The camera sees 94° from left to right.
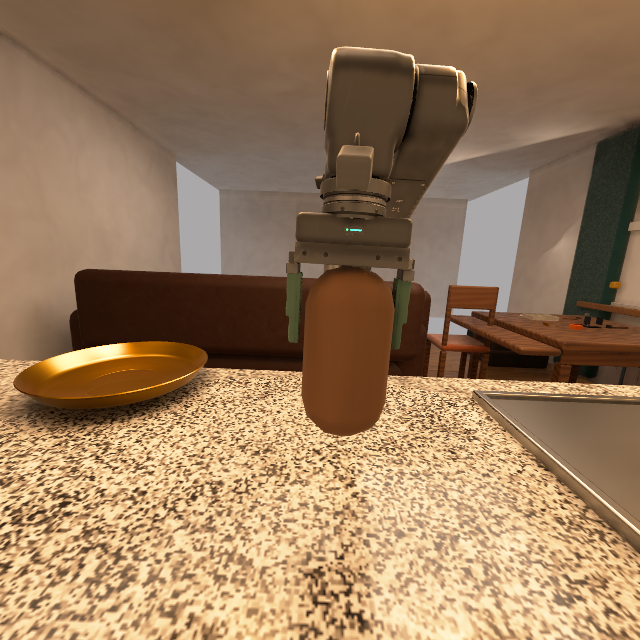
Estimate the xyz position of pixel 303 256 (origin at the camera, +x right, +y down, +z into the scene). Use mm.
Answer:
(-16, -61, 289)

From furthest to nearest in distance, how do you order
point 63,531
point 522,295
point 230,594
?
point 522,295 > point 63,531 > point 230,594

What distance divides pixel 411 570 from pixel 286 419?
303 millimetres

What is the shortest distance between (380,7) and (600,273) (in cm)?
326.2

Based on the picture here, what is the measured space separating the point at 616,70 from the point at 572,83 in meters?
0.248

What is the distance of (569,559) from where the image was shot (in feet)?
0.989

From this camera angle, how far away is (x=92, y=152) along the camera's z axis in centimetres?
287.3

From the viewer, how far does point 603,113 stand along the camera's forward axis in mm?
2762

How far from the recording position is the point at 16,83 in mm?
2150

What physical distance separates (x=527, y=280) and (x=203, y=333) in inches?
179.65

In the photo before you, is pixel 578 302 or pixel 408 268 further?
pixel 578 302

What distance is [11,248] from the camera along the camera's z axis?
7.098 ft

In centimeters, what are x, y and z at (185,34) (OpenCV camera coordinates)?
(-89.7, -190.4, 198.9)

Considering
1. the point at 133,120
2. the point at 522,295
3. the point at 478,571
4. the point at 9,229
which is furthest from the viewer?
the point at 522,295

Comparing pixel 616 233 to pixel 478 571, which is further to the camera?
pixel 616 233

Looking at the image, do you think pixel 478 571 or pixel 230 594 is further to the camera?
pixel 478 571

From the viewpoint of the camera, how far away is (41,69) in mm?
2332

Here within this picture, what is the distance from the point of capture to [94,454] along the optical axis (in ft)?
1.404

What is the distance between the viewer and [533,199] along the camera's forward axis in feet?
14.310

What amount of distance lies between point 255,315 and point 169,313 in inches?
24.80

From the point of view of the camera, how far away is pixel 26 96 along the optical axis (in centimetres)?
222.5

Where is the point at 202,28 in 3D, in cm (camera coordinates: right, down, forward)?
(-76.0, -188.6, 193.1)

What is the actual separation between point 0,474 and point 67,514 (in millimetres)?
143
